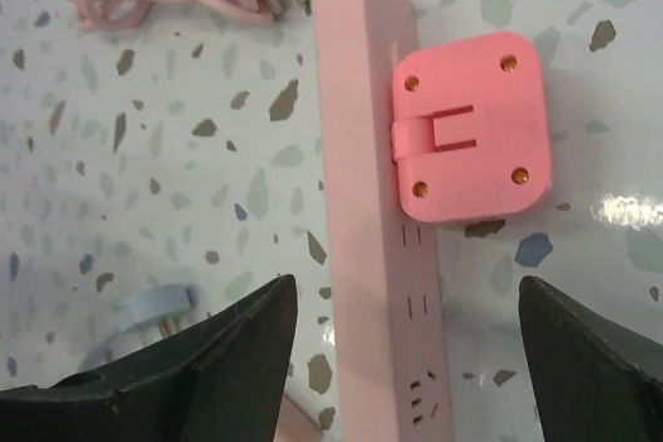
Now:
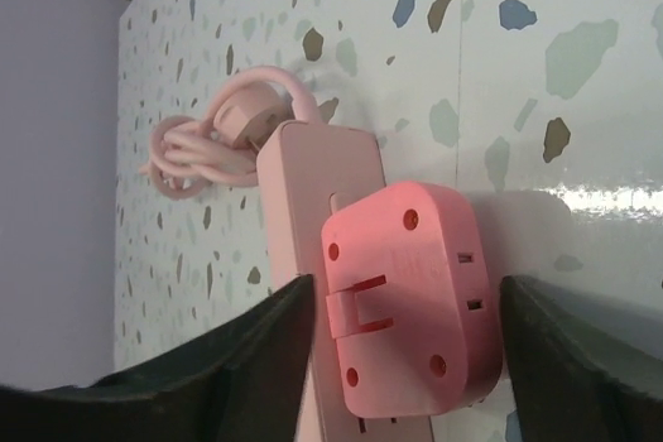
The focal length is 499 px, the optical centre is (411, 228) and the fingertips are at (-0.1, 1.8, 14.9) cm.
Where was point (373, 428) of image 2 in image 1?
[409, 244]
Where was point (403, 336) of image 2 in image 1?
[485, 154]
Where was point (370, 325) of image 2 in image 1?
[448, 145]
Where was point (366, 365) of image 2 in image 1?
[438, 178]
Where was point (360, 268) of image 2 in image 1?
[443, 99]
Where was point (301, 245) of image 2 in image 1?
[375, 75]
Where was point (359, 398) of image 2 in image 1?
[423, 204]
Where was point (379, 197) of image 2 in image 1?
[473, 41]
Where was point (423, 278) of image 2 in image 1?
[514, 110]
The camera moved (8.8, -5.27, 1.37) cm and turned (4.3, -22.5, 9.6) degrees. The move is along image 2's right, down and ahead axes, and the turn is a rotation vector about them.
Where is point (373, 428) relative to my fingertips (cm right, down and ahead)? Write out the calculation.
Match in image 1: (409, 244)
Lens distortion: small
Without the rotation = (409, 244) rotated by (-4.3, 22.5, -9.6) degrees = (621, 267)
Shift in x = 621 - 373 = 248 px
Pixels from centre = 621 - 411 = 210 px
Depth = (focal length * move right - pixels from centre * move ahead) / shift = (499 * 8.8 - 210 * 1.37) / 248 = (4391.2 - 287.7) / 248 = 4103.5 / 248 = 16.5 cm
Right of the camera = (x - centre x) * depth / focal length = (373 - 411) * 16.5 / 499 = -1.3 cm
Down from the camera = (y - centre y) * depth / focal length = (428 - 228) * 16.5 / 499 = 6.6 cm
Offset = (right, down, depth) - fingertips = (-1.3, 6.6, 16.5) - (-0.1, 1.8, 14.9) = (-1.2, 4.8, 1.6) cm
Between the fingers? no
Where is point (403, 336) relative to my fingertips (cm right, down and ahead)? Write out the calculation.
Match in image 1: (485, 154)
Lens distortion: small
Without the rotation = (485, 154) rotated by (-4.3, 22.5, -9.6) degrees = (694, 153)
Shift in x = 694 - 403 = 291 px
Pixels from centre = 694 - 411 = 283 px
Depth = (focal length * move right - pixels from centre * move ahead) / shift = (499 * 8.8 - 283 * 1.37) / 291 = (4391.2 - 387.71) / 291 = 4003.49 / 291 = 13.8 cm
Right of the camera = (x - centre x) * depth / focal length = (403 - 411) * 13.8 / 499 = -0.2 cm
Down from the camera = (y - centre y) * depth / focal length = (336 - 228) * 13.8 / 499 = 3.0 cm
Offset = (right, down, depth) - fingertips = (-0.2, 3.0, 13.8) - (-0.1, 1.8, 14.9) = (-0.1, 1.2, -1.1) cm
Between the fingers? yes
